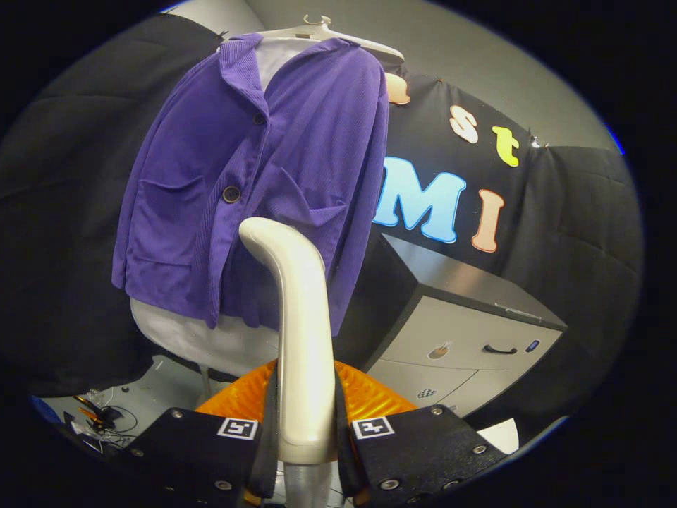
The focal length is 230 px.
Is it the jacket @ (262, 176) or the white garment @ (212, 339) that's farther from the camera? The white garment sits farther back.
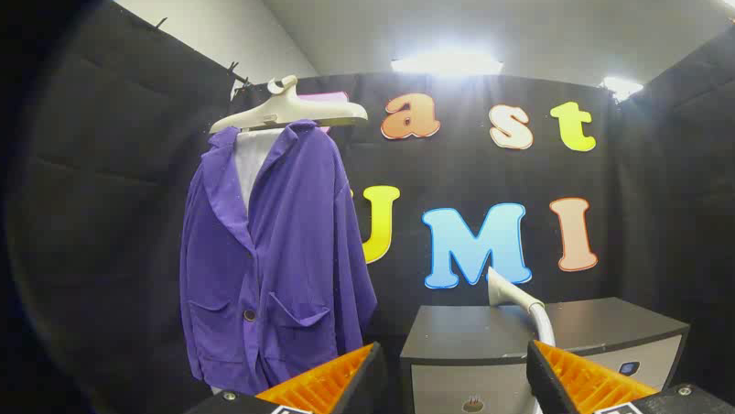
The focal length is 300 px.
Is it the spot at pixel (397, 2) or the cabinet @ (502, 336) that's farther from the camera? The spot at pixel (397, 2) sits farther back.
